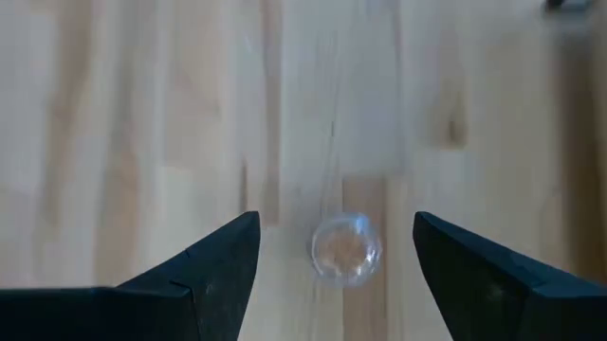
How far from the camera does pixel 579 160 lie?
0.208 metres

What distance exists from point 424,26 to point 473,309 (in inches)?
8.28

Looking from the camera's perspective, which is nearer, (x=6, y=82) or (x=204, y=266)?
(x=204, y=266)

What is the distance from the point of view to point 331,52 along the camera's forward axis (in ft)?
0.739

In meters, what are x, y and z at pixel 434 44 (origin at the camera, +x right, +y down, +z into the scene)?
(0.091, -0.093, 0.222)

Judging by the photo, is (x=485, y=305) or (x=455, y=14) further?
(x=455, y=14)

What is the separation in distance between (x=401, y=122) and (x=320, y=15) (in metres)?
0.101

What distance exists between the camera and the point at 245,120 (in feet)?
0.732

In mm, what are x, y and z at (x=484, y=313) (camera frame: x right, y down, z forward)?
(40, 32, 70)

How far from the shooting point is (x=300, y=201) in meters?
0.215

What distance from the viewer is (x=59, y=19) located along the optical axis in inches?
9.44

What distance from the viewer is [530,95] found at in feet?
0.703

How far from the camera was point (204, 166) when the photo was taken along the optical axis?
22.1cm

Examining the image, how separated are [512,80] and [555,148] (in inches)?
2.16

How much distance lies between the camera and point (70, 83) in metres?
0.233

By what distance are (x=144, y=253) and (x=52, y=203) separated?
8.0cm

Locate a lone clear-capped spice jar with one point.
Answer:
(345,248)

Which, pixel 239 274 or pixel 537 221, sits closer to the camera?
pixel 239 274
